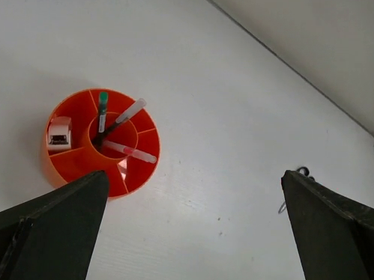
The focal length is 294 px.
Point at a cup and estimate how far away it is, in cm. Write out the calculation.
Position in the image: (77, 166)
Edge pixels: (44, 130), (159, 154)
Apparent size = sqrt((159 - 44)^2 + (154 - 130)^2) = 117 px
Actual size: about 14.8 cm
Distance from the camera = focal length * actual size / apparent size = 294 * 14.8 / 117 = 37.2 cm
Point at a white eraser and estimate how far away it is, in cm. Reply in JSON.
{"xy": [58, 132], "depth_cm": 34.8}
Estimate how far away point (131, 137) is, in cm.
38.1
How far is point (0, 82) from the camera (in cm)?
40.9
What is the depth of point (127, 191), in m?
0.37
